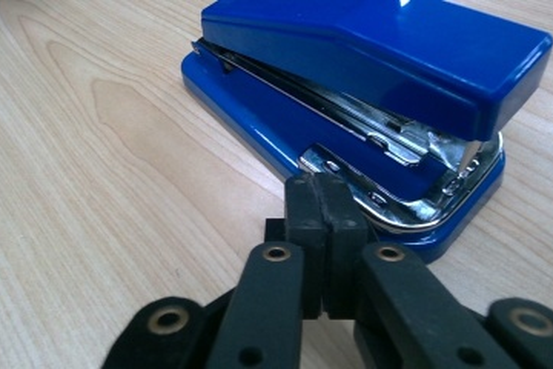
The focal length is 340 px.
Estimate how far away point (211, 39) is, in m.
0.134
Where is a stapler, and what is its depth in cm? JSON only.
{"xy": [329, 108], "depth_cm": 10.0}
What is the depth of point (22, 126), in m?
0.163
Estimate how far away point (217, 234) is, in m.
0.117
